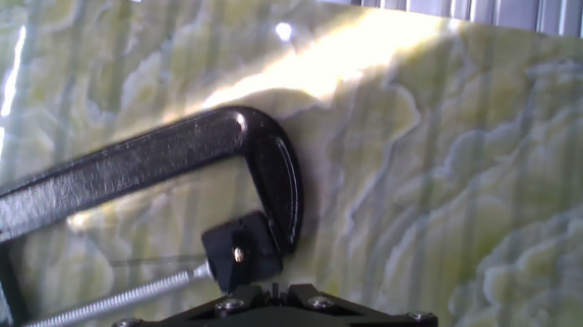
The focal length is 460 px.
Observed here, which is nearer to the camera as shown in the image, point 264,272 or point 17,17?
point 264,272

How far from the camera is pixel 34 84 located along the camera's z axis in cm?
40.1

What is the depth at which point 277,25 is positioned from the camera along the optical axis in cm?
40.8

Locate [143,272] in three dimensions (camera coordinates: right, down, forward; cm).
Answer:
(-12.7, 9.4, 39.4)

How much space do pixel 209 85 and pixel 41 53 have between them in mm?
150

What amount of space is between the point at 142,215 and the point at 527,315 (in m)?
0.342

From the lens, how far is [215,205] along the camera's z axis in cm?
39.8

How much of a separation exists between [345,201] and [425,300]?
0.109 metres

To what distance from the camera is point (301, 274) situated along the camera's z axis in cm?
39.7

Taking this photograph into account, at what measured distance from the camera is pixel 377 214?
0.401 meters

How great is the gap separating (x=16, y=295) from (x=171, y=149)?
0.175m

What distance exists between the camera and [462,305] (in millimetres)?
399

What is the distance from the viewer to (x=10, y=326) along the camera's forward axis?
0.366 m

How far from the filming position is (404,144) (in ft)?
1.327

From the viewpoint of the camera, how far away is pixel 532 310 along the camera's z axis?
1.311 ft

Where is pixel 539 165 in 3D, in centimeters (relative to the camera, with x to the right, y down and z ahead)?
(21.6, 0.1, 40.6)

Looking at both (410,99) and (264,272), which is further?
(410,99)

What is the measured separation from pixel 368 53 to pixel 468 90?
0.093 m

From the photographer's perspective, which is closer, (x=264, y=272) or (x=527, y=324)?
(x=264, y=272)

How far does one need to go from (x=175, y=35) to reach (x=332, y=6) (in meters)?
0.141

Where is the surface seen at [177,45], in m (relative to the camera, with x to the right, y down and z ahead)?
(-0.101, -0.105, 0.405)
